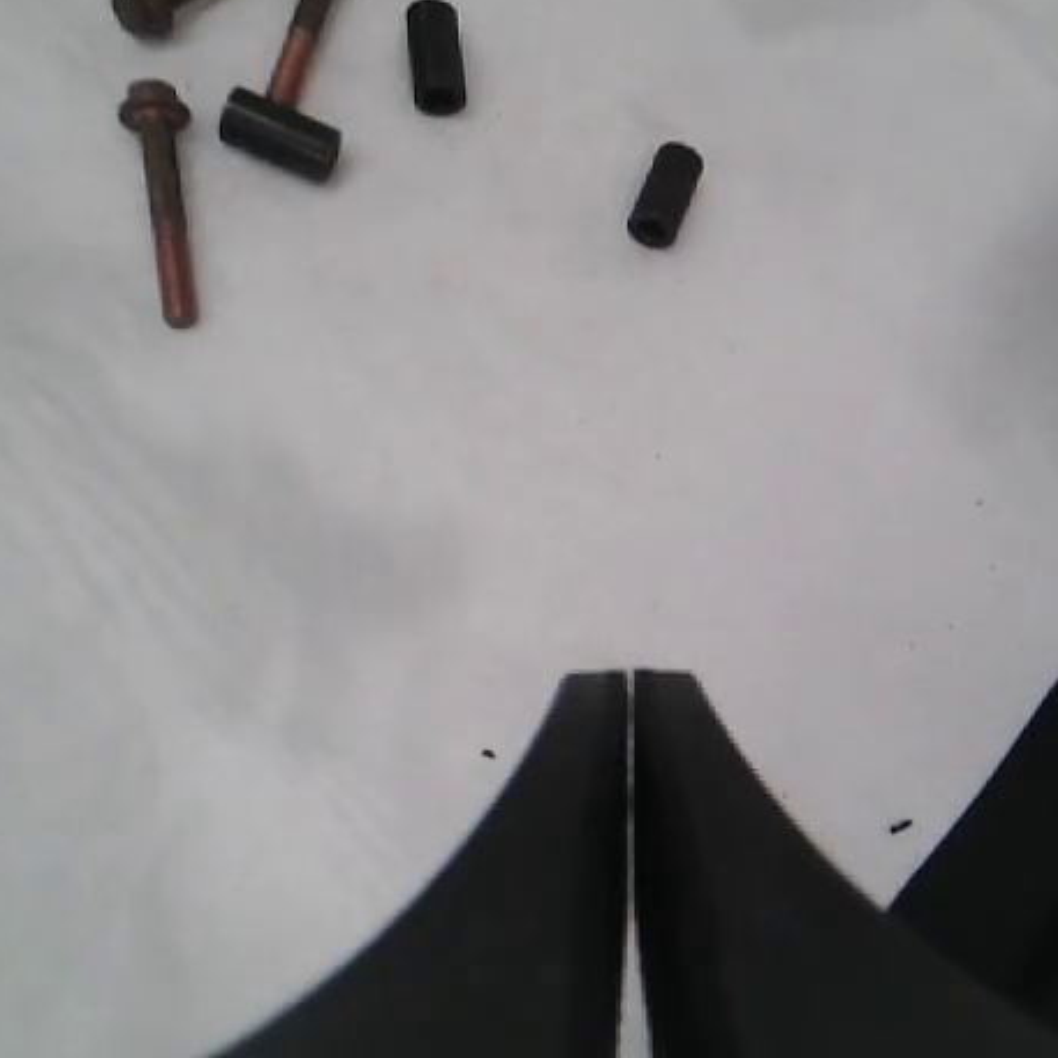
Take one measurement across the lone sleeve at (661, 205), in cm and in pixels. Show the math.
Real size ≈ 3.8 cm
Endpoints: (644, 246), (687, 146)
Apparent size = √((687 - 644)² + (246 - 146)²) = 109 px
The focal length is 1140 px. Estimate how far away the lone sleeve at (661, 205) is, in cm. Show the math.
Depth = focal length × real size / apparent size = 1140 × 3.8 / 109 = 39.7 cm
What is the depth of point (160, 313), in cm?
34.0
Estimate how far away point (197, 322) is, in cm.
34.3
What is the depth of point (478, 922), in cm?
7.3
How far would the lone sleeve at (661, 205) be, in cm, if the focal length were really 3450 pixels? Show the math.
Depth = focal length × real size / apparent size = 3450 × 3.8 / 109 = 120.3 cm
